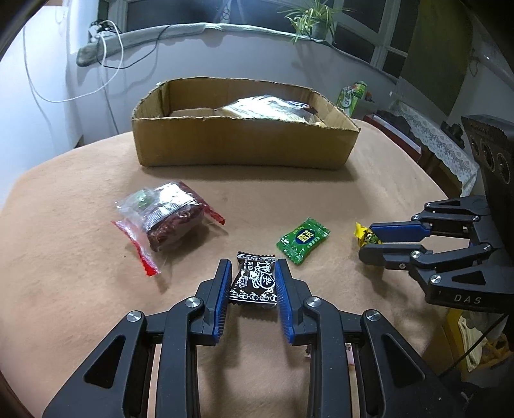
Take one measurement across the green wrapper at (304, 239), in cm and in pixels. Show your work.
Physical span ≈ 2.3 cm
Endpoints: (294, 229), (313, 248)
Apparent span = sqrt((313 - 294)^2 + (248 - 229)^2) = 27 px
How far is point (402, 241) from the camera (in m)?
0.137
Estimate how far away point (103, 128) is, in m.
0.505
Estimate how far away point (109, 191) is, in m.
0.169
